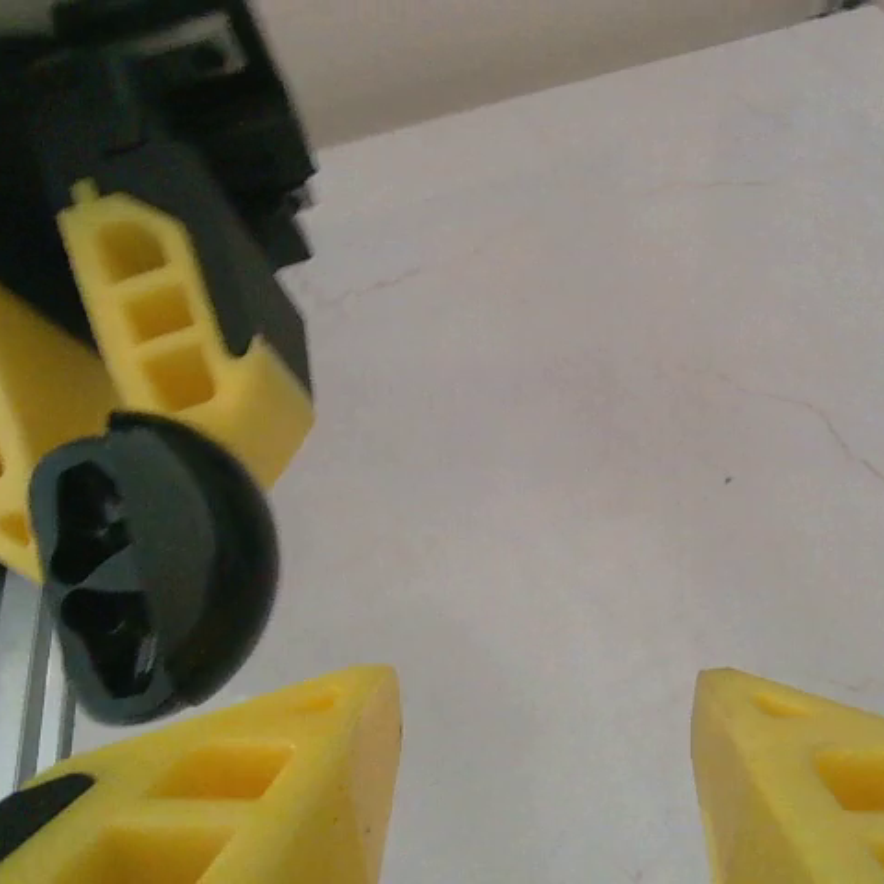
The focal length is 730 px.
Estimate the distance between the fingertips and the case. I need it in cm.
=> About 5.9 cm from the case.
